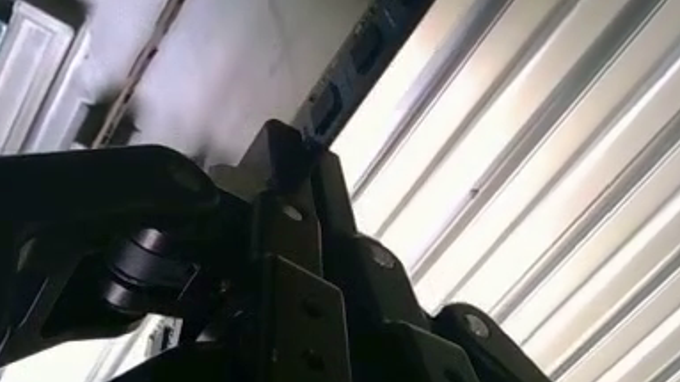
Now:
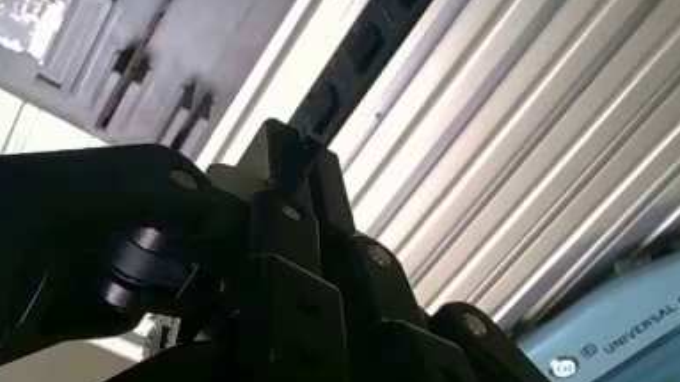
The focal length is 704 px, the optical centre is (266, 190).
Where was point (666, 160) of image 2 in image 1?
out of view
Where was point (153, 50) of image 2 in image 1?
[140, 104]
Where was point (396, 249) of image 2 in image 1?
hidden
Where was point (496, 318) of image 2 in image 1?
out of view
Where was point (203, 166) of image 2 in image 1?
hidden
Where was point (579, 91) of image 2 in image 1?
out of view
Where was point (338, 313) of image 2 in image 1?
on the gripper
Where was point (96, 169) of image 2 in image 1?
on the gripper
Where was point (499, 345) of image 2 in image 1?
on the gripper
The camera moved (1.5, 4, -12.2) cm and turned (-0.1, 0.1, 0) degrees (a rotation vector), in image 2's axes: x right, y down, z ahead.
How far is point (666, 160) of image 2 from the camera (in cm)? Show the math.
Same point in image 1: out of view, so can't triangulate
Depth by eye ≈ 37.4 cm
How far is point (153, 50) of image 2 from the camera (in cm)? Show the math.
Same point in image 1: (140, 104)
Lens distortion: small
Corrected for the turn = (140, 104) rotated by (0.1, -0.1, 0) degrees = (139, 103)
Disparity in y = 103 - 50 = 53 px
Pixels from centre = 103 - 190 = -87 px
Depth = (focal length * move down - pixels from centre * move ahead) / disparity = (704 * 4 - (-87) * (-12.2)) / 53 = (2816 - 1061.4) / 53 = 1754.6 / 53 = 33.1 cm
